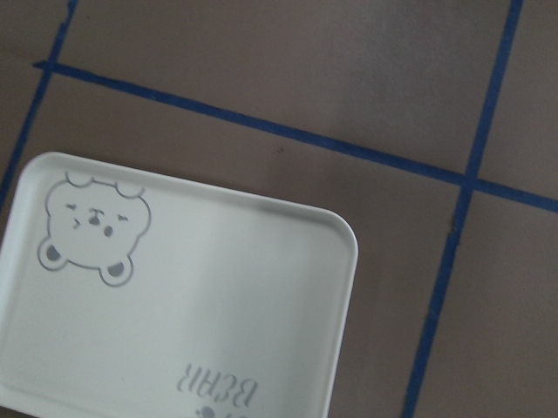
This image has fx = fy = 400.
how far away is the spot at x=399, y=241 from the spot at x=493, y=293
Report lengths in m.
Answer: ~0.084 meters
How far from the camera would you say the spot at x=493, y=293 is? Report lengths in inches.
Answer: Its depth is about 12.8 inches.
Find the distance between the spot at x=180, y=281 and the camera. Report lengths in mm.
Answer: The depth is 352 millimeters.
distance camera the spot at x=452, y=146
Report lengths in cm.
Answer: That's 34.3 centimeters.
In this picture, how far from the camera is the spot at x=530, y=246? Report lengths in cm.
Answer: Estimated at 32.7 centimeters.
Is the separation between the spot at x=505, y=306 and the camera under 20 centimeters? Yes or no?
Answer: no
